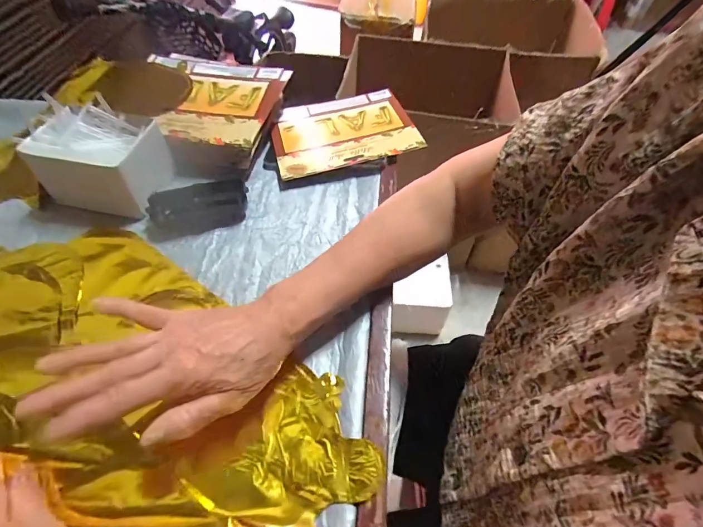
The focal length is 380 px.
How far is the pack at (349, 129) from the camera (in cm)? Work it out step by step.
Edge pixels: (274, 151), (410, 118)
True size: about 19.6 cm
Size in the image = sqrt((410 - 274)^2 + (151 - 118)^2) = 140 px
Depth = focal length * true size / size in the image = 380 * 19.6 / 140 = 53.2 cm
